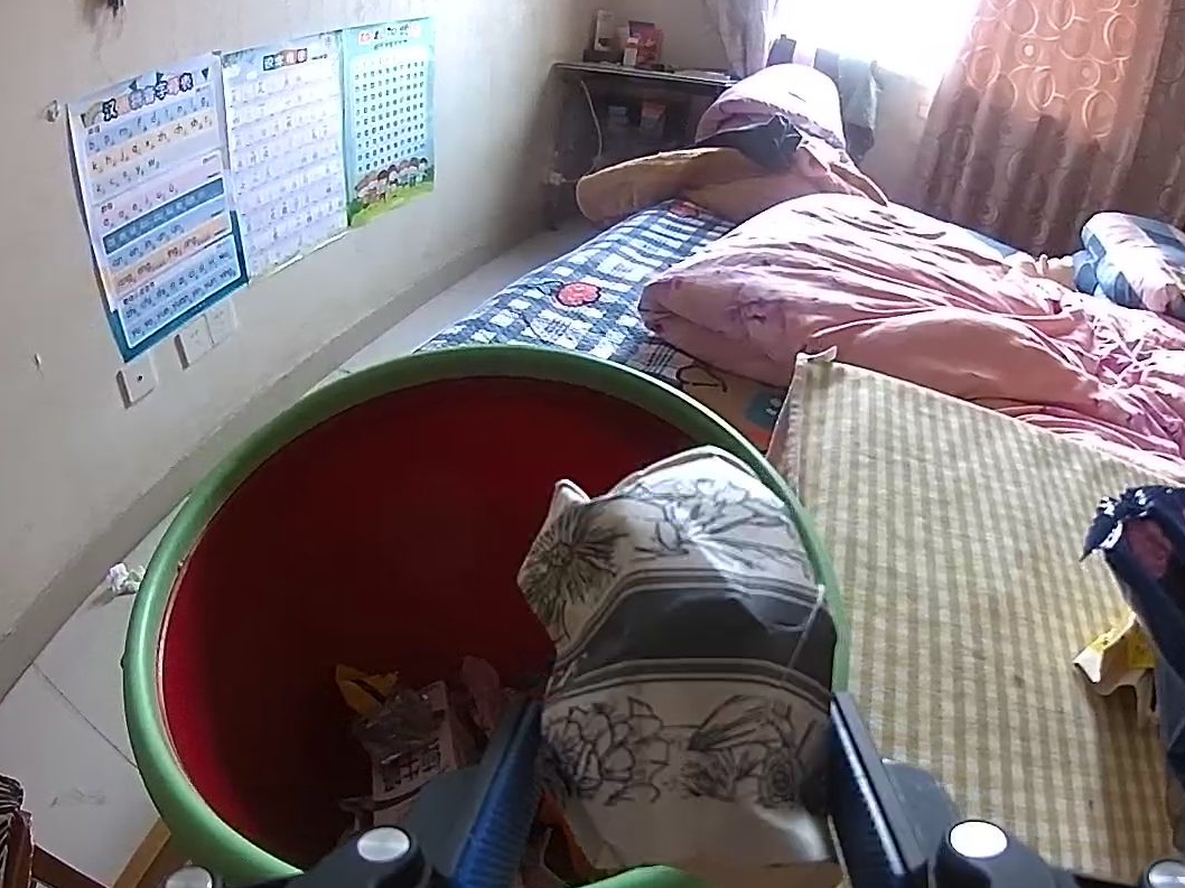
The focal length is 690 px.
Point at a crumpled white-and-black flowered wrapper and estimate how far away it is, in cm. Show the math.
Location: (690, 663)
Edge pixels: (542, 711), (832, 666)
Size in pixels = sqrt((832 - 542)^2 + (711 - 666)^2) = 293 px
Actual size ≈ 4.6 cm
Depth = focal length * actual size / size in pixels = 690 * 4.6 / 293 = 10.8 cm
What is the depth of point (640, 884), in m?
0.135
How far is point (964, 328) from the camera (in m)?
0.918
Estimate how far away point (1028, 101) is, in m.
1.983
